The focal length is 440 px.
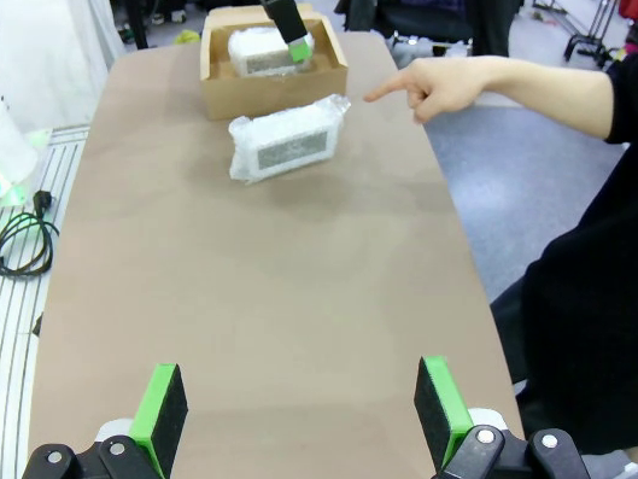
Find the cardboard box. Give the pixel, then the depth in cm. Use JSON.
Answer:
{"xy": [270, 93], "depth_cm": 70.7}

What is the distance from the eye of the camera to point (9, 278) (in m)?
0.685

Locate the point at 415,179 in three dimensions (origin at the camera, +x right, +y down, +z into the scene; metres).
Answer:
(0.150, -0.094, 0.671)

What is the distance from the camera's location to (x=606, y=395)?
1.533 ft

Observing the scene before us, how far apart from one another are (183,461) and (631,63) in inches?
28.36

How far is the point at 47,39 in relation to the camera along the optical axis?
58.75 inches

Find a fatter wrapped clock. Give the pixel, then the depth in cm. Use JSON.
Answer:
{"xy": [257, 54], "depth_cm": 73.5}

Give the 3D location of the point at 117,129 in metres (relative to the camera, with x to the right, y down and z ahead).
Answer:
(-0.360, -0.199, 0.718)

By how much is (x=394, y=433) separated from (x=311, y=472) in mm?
101

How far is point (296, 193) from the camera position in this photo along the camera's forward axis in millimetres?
644

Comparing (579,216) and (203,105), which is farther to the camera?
(579,216)

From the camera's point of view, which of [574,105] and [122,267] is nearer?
[574,105]

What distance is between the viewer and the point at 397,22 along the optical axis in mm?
1972

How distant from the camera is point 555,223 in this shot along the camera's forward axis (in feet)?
5.996

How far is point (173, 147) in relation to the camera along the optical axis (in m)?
0.692

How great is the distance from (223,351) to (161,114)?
46.9 centimetres

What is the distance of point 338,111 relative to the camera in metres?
0.629

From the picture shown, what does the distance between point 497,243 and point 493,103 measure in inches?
38.73
